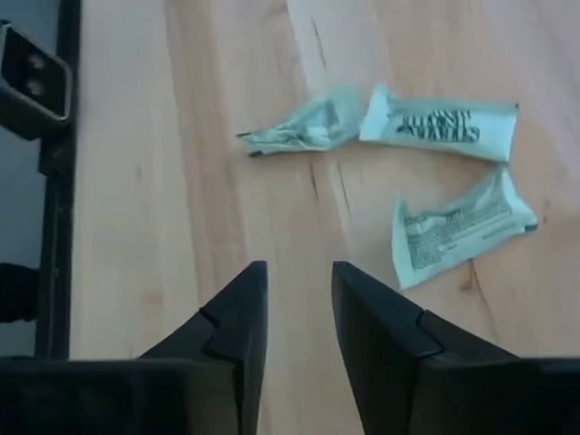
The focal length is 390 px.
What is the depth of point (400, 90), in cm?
18.2
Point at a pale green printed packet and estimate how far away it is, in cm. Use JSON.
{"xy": [323, 125], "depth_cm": 18.2}
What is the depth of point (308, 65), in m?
0.20
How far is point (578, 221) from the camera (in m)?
0.14
